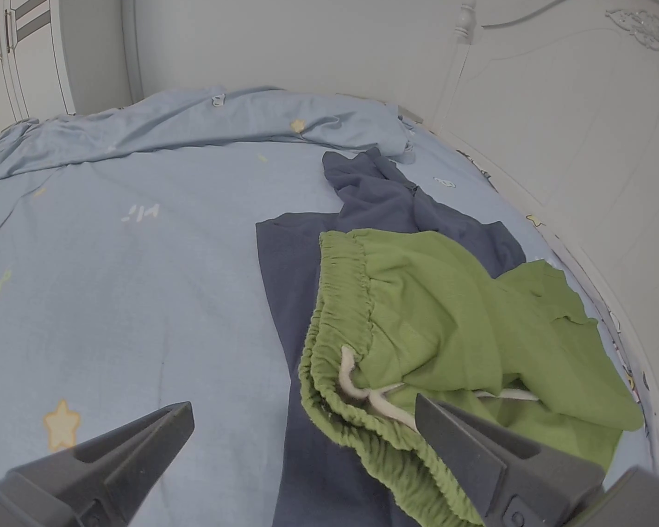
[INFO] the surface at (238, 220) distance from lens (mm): 258
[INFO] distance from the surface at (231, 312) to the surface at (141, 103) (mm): 696
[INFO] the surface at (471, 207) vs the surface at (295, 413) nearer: surface at (295, 413)
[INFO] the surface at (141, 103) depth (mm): 460
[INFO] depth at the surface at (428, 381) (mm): 117
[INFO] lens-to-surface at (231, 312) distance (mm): 176
